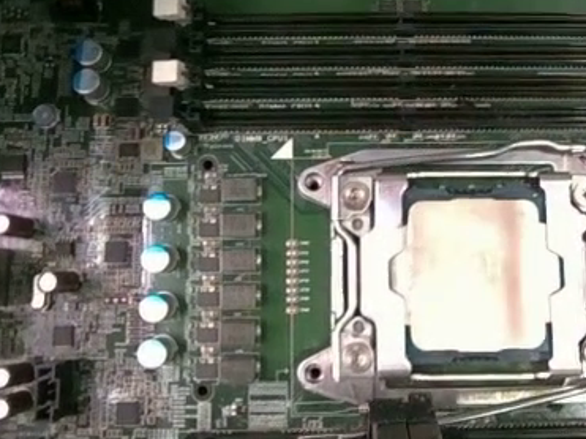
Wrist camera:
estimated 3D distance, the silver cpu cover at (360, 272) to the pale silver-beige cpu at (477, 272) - 3.3 centimeters
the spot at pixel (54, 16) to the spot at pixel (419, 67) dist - 11.5 centimeters
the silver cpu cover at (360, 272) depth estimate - 18.2 centimeters
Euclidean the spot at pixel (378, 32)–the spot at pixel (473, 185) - 5.5 centimeters
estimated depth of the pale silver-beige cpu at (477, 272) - 17.6 centimeters
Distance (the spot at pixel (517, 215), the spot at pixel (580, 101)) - 4.4 centimeters
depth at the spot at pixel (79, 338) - 19.1 centimeters
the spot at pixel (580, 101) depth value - 18.5 centimeters
